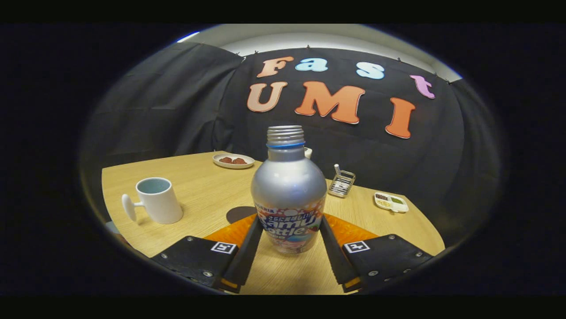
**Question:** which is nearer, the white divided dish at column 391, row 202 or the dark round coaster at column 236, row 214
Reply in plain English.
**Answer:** The dark round coaster is nearer the lens.

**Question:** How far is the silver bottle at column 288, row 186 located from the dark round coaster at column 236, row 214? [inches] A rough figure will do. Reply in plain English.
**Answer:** It comes to 10 inches.

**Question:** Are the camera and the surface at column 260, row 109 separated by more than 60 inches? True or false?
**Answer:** false

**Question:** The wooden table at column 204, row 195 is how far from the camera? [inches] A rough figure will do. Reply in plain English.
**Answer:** Roughly 13 inches from the viewpoint.

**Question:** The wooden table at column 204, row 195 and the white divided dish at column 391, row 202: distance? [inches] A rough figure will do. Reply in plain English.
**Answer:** It's about 26 inches.

